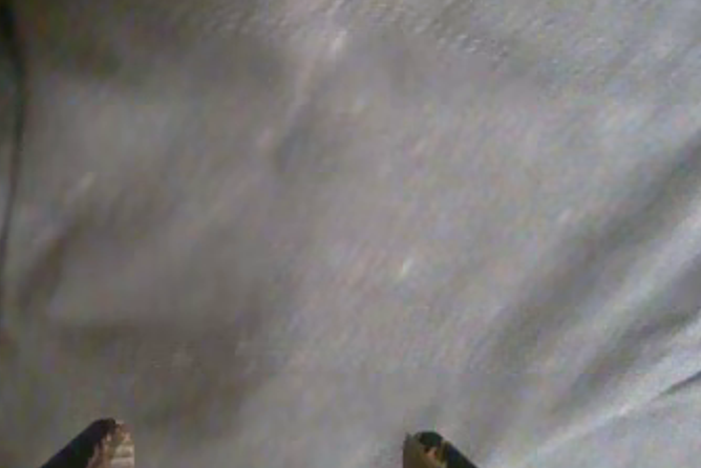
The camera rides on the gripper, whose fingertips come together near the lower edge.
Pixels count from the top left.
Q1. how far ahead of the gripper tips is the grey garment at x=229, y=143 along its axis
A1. approximately 5.1 centimetres

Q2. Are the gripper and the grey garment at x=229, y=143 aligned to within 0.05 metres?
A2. yes

